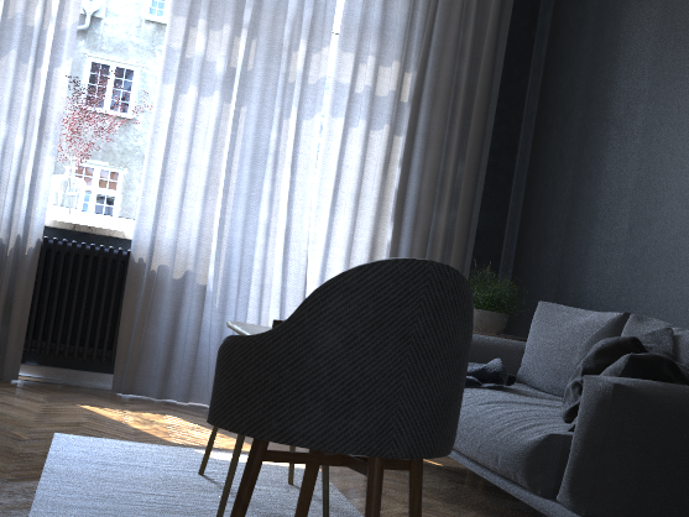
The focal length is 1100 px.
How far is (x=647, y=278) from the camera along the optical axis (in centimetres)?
454

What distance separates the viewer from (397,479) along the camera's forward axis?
4341 mm

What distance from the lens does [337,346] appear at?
95.4 inches

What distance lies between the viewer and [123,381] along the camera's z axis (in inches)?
225

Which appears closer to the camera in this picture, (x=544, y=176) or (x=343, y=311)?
(x=343, y=311)

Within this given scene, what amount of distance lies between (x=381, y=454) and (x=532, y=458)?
30.3 inches

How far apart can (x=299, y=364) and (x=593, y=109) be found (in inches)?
133

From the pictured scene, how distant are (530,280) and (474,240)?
1.47 ft

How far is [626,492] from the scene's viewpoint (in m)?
2.79

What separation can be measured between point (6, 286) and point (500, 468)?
3198 millimetres

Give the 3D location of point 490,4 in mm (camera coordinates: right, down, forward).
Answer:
(817, -1420, 6117)

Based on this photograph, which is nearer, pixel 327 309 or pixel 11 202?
pixel 327 309

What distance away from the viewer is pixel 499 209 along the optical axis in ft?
20.7

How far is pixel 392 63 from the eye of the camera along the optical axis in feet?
19.7

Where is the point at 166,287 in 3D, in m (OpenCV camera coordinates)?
(-0.92, 0.15, 5.75)

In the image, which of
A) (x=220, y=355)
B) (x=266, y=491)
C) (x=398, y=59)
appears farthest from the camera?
(x=398, y=59)

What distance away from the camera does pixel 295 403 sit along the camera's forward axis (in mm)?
2439

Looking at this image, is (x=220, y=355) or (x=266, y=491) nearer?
(x=220, y=355)

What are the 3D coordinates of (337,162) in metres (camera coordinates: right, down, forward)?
(-0.04, -0.52, 5.93)

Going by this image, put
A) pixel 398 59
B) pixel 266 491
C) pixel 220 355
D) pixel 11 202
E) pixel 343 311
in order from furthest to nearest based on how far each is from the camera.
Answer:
pixel 398 59, pixel 11 202, pixel 266 491, pixel 220 355, pixel 343 311

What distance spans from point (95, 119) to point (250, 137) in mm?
797

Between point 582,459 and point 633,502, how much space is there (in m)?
0.17

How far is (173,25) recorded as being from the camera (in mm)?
5752
